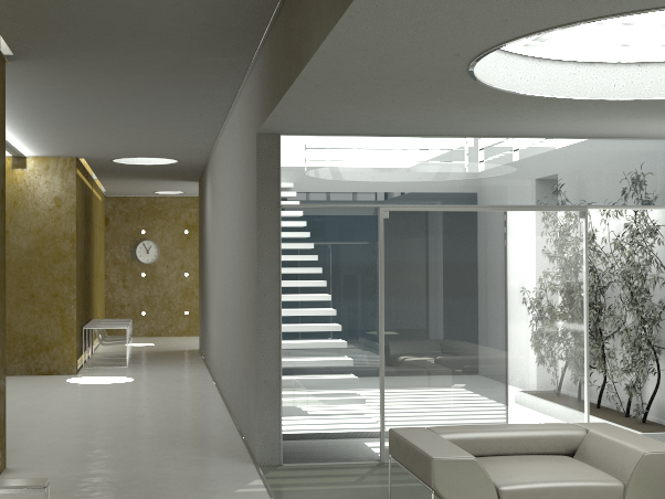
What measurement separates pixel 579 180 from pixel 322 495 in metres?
3.53

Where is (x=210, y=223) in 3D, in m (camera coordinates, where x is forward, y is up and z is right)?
(14.91, 0.40, -1.87)

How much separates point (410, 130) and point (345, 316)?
5.24 ft

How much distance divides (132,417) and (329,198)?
388 cm

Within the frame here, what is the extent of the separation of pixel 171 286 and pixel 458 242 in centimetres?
1530

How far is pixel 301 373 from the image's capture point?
7.99m

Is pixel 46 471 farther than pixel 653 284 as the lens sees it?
No

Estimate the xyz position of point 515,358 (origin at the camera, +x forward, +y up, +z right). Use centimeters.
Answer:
(827, -91, 152)

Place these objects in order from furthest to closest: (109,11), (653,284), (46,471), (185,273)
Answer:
1. (185,273)
2. (653,284)
3. (46,471)
4. (109,11)

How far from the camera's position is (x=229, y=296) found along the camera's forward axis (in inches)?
434

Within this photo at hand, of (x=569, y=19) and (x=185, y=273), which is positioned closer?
(x=569, y=19)

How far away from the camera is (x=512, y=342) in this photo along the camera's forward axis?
8.27m

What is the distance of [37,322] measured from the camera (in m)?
14.5

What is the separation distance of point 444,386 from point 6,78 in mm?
4682

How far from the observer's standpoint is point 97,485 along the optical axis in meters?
7.17

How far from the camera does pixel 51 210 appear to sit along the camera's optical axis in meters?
14.6

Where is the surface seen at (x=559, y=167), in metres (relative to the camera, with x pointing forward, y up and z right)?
(8.41, 0.70, 1.92)

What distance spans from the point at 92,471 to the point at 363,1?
196 inches

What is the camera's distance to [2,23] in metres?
6.65

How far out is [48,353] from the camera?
14521 mm

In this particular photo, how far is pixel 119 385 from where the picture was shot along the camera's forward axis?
13.2 metres

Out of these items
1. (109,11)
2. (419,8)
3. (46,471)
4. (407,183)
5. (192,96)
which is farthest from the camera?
(192,96)
